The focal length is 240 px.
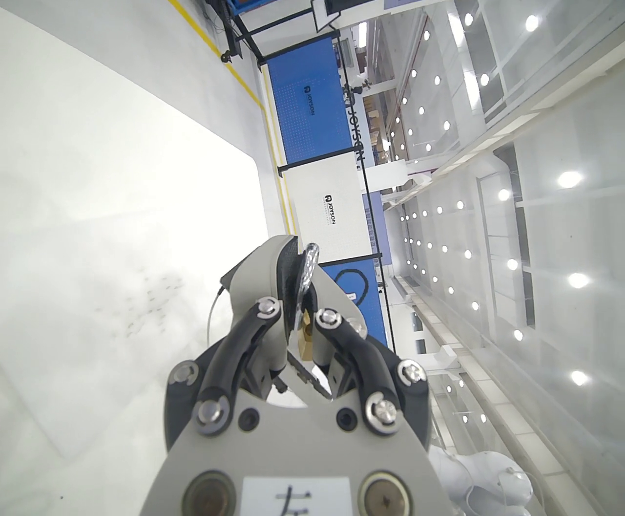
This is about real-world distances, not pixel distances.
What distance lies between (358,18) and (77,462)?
3.928 metres

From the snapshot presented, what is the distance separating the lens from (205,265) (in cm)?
41.7

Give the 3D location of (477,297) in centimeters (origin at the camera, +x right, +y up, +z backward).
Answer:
(432.3, -98.1, -569.9)

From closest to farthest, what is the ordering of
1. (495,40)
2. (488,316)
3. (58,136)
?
(58,136) → (495,40) → (488,316)

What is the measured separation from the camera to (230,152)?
558 millimetres

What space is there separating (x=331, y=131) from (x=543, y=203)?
3590mm

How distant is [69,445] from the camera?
0.189 m

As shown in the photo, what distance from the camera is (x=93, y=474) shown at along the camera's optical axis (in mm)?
202

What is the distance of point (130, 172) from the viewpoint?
29.2 centimetres

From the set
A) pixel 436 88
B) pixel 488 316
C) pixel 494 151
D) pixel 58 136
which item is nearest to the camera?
pixel 58 136

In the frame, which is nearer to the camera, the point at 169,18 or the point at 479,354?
the point at 169,18

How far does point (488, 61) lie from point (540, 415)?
636.7cm

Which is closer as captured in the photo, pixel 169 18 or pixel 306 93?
pixel 169 18

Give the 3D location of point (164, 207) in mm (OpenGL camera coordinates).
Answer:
(-207, 75, -341)

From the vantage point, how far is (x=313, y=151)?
3.097 m

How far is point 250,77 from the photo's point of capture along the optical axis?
2.682m

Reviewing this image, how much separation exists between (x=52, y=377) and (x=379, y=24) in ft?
26.978

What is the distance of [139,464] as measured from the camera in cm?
25.1

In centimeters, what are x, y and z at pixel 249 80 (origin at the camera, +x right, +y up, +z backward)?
(-63.6, 204.2, -260.9)

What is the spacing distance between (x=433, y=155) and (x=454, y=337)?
489.8 cm

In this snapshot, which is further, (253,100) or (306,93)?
(306,93)

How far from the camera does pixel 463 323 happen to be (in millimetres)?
6259

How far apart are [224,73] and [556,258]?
17.157 feet
